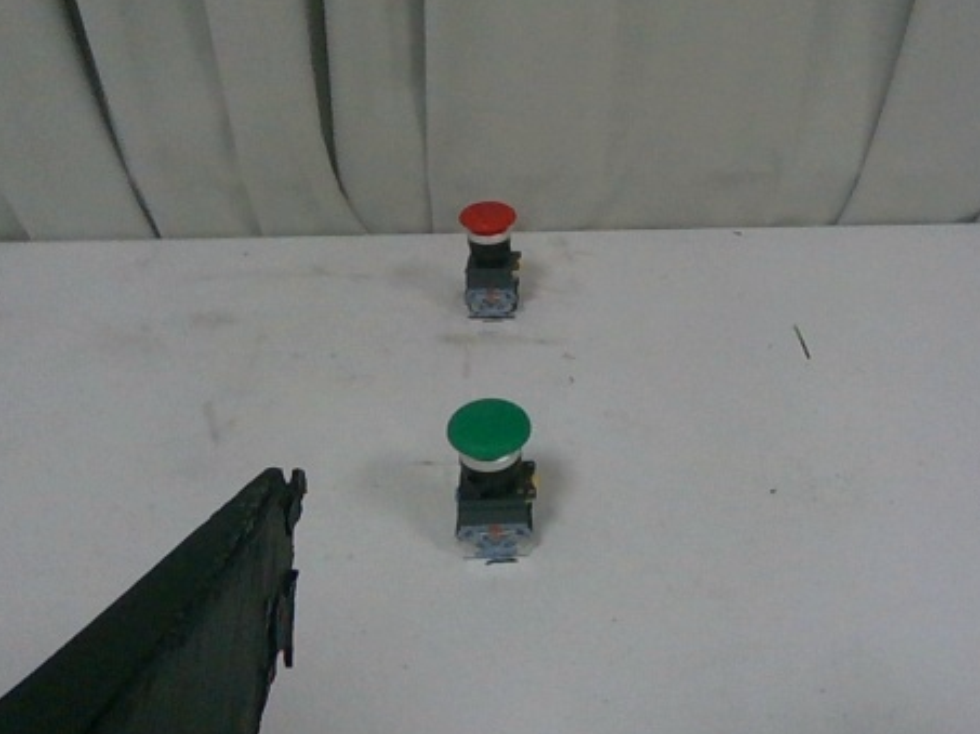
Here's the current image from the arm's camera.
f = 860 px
Prompt: Estimate the straight-line distance from the gripper tips to the green button at (490, 429). Answer in inches. Roughly is fine. Say it as you would aloud.
Response: Twelve inches

